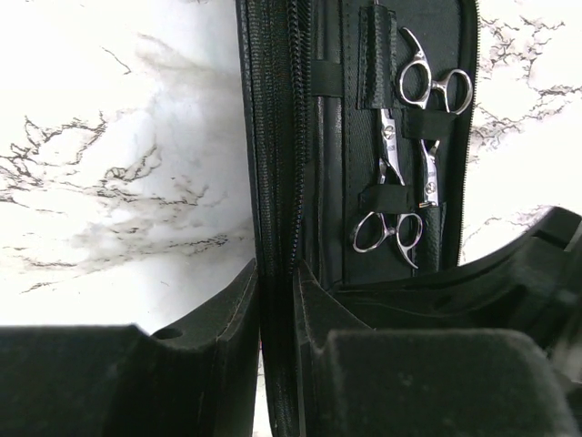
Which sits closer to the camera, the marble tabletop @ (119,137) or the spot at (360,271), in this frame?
The marble tabletop @ (119,137) is in front.

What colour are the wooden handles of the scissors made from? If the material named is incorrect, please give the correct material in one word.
Metal

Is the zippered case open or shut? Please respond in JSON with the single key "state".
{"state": "open"}

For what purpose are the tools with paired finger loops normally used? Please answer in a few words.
Cutting or trimming hair

